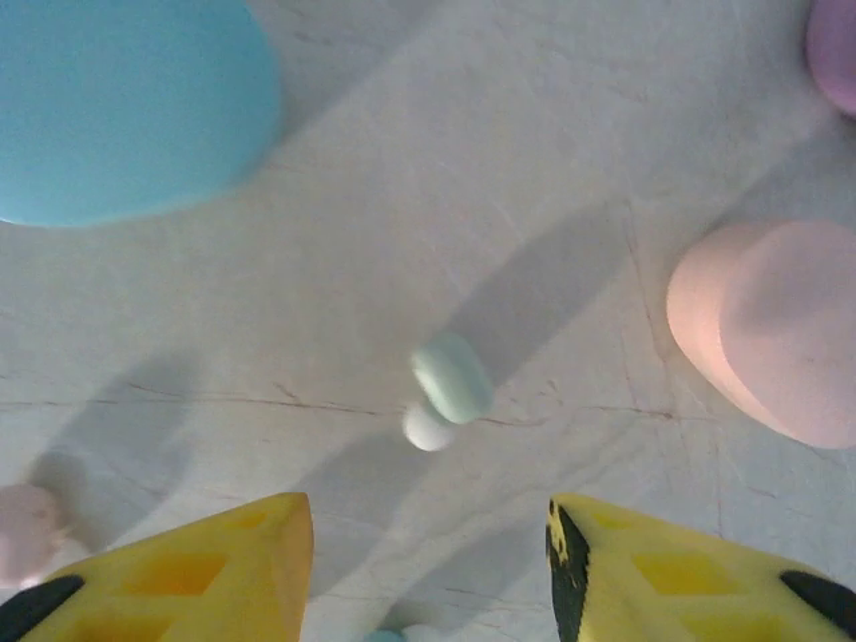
If the robot turned its wrist camera as little as possible so that the pink earbud at (24, 537) ended up dead centre, would it turn right or left? -> left
Would nudging the camera leftward bring the blue case at (122, 109) closer to the middle of the view? -> yes
From the camera's view, if the gripper moved a little leftward, would the space between it and the pink earbud at (24, 537) get smaller or larger? -> smaller
